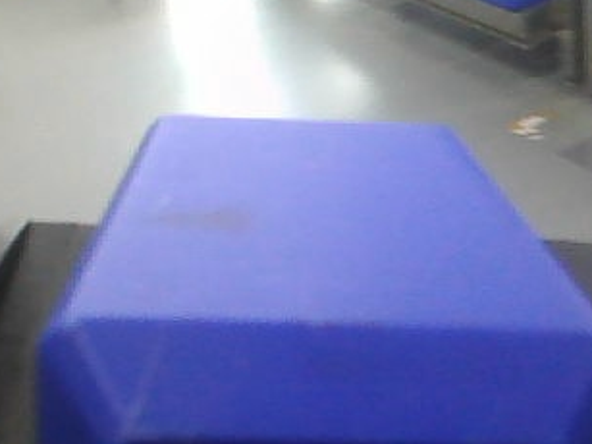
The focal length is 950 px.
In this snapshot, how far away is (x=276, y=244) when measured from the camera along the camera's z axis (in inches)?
3.57

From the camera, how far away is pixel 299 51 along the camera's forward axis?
3043mm

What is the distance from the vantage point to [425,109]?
254.9 centimetres

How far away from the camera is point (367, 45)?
299.9 cm

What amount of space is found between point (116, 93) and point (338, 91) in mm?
710

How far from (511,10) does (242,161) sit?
8.120 ft

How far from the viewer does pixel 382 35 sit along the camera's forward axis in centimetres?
306.6

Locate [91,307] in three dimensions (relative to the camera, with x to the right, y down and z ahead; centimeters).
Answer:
(-1.5, 0.6, 7.4)

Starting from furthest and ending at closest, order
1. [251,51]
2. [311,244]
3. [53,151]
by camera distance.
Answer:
[251,51] → [53,151] → [311,244]

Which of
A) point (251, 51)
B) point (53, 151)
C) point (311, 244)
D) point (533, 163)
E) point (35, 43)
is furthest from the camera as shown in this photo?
point (35, 43)

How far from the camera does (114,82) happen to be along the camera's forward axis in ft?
9.88

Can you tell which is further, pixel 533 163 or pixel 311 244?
pixel 533 163

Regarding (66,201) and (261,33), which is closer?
(66,201)

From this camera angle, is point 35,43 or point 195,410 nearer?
point 195,410

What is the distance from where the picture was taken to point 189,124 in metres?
0.12

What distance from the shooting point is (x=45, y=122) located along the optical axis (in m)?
2.80

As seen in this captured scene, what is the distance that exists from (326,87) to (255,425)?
8.900ft

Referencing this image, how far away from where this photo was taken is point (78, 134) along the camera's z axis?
269.8 centimetres

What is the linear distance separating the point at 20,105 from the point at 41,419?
3.02m

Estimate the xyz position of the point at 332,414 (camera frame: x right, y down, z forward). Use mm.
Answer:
(3, 13, 70)

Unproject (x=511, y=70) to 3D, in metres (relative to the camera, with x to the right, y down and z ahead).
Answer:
(0.615, -0.430, 2.682)

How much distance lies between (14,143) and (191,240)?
2.73 metres

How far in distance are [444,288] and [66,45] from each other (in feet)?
11.35
